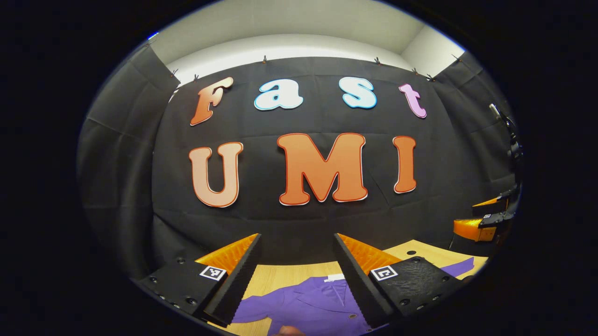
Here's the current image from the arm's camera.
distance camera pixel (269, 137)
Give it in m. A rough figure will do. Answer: 0.57
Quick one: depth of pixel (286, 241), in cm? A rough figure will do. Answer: 56
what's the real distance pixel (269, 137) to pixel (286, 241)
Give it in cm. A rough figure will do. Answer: 49
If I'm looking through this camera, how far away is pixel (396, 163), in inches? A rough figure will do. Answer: 20
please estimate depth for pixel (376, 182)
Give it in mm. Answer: 526
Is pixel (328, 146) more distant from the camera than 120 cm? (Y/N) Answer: N
